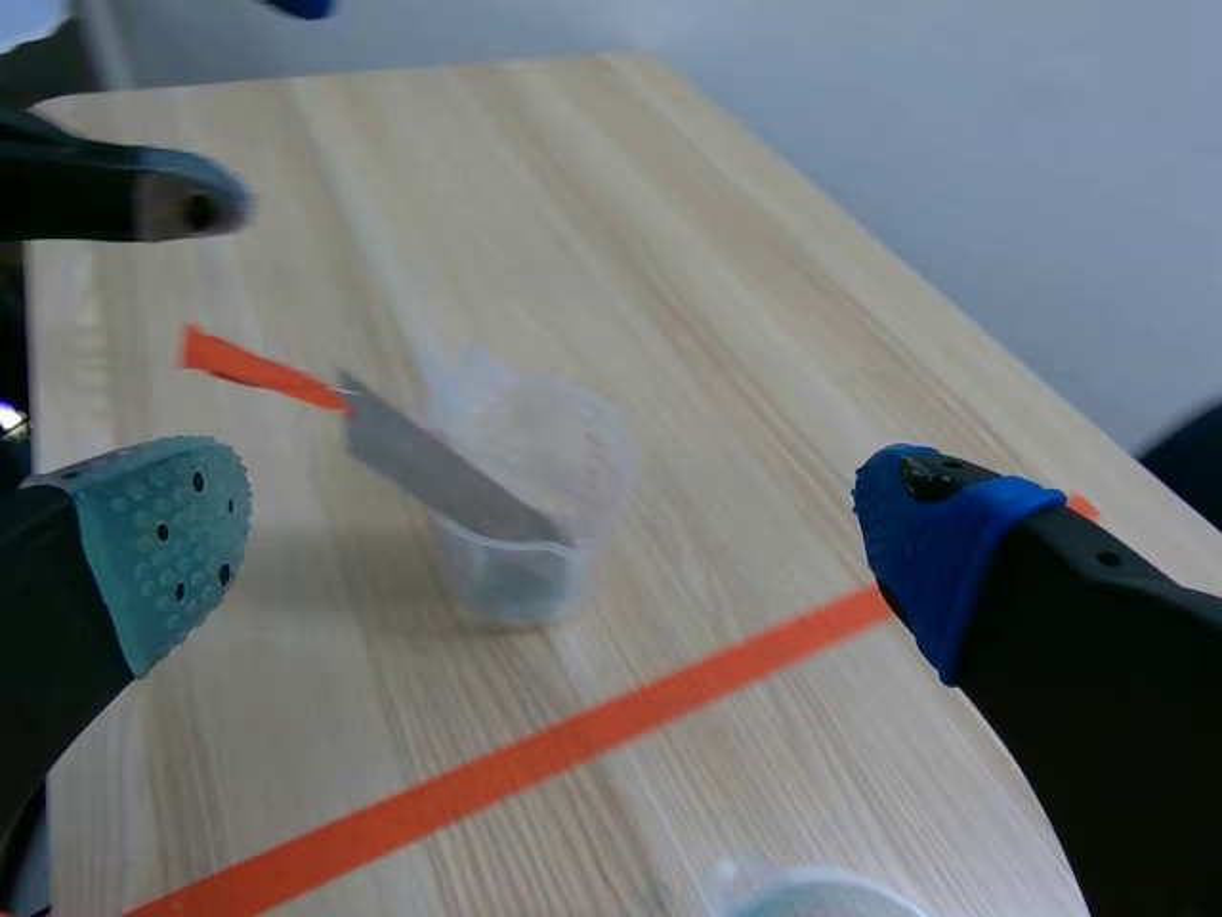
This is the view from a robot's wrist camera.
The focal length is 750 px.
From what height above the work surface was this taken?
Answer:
32.5 cm.
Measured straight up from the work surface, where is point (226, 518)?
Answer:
23.6 cm.
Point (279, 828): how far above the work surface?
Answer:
0.0 cm.
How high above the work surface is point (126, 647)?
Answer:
23.7 cm.
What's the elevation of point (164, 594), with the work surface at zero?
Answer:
23.8 cm.
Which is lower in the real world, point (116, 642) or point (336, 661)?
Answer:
Point (336, 661).
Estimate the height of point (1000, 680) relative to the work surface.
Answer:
24.7 cm.
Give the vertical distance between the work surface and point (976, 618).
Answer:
24.8 cm.
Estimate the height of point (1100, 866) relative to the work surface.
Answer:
24.8 cm.
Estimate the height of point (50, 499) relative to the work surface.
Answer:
25.6 cm.
